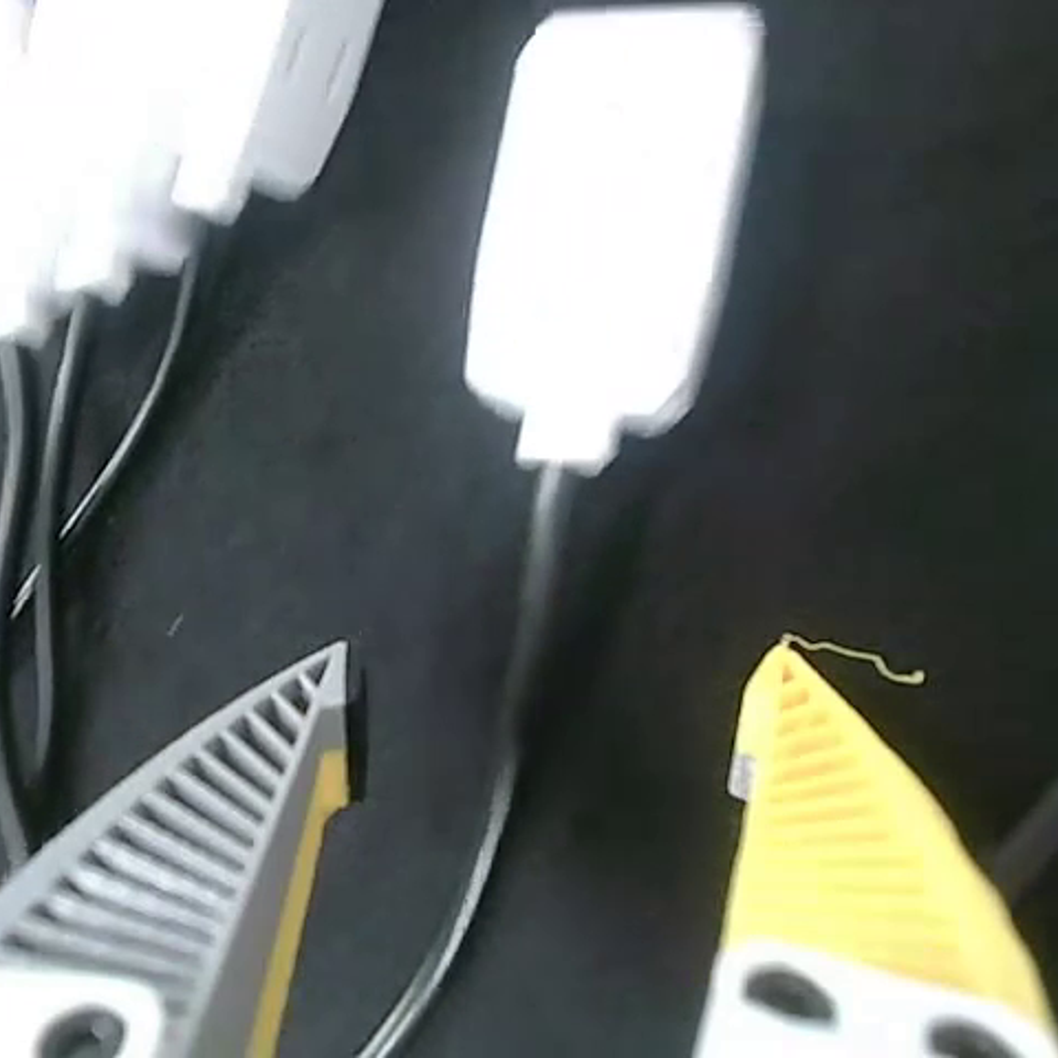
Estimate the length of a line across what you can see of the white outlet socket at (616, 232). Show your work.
True size ~ 3.3 cm
Edges: (488, 206), (730, 255)
Size in pixels = sqrt((730 - 488)**2 + (255 - 206)**2) = 247 px
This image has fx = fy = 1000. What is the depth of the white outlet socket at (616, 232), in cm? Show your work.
Depth = focal length * true size / size in pixels = 1000 * 3.3 / 247 = 13.4 cm
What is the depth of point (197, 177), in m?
0.160
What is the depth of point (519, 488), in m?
0.151
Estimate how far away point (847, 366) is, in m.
0.138
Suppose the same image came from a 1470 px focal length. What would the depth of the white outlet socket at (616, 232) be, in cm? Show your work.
Depth = focal length * true size / size in pixels = 1470 * 3.3 / 247 = 19.6 cm
